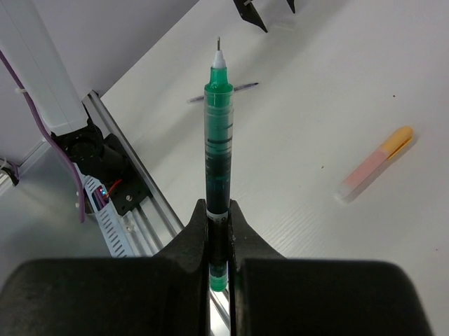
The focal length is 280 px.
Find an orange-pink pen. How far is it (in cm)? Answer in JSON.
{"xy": [396, 141], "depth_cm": 32.8}
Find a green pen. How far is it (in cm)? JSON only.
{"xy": [219, 110], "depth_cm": 8.7}
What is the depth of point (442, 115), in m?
0.333
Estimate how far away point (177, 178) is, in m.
0.476
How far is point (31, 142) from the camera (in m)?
0.727
